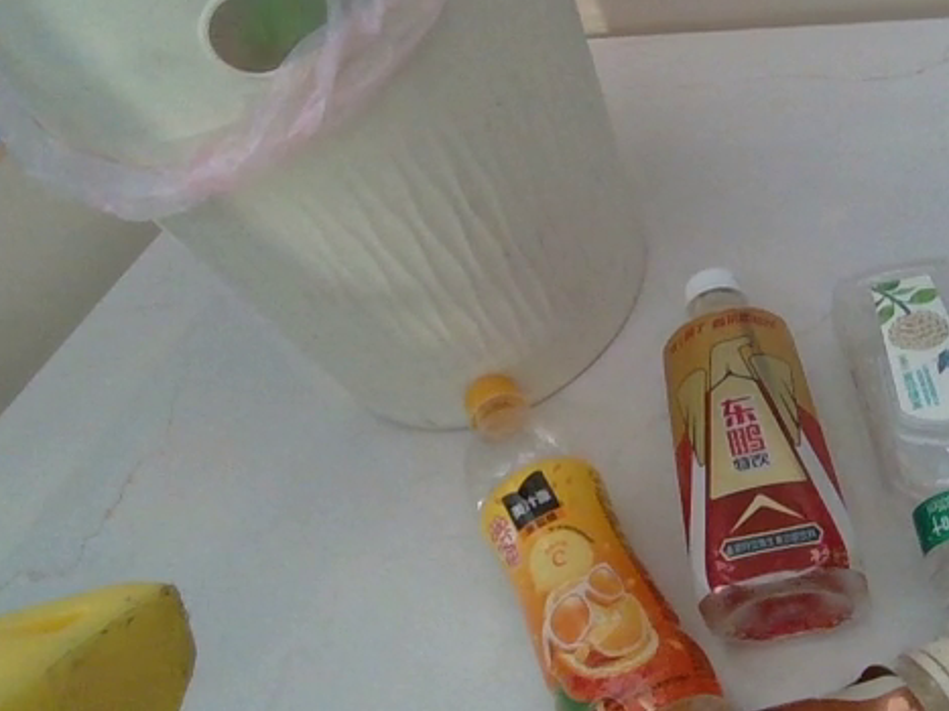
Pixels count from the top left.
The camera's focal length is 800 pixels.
Query: Which is horizontally closer to the image's right edge, the orange bottle at 596,608 or the red-gold bottle at 756,466?
Result: The red-gold bottle.
Query: If a cloth is pulled across the picture starting from the right edge, which gets covered first: the orange bottle at 596,608 or the red-gold bottle at 756,466?
Result: The red-gold bottle.
Query: After turning the picture upside down, would the red-gold bottle at 756,466 end up nearer the bottom edge than the orange bottle at 596,608?
Result: Yes.
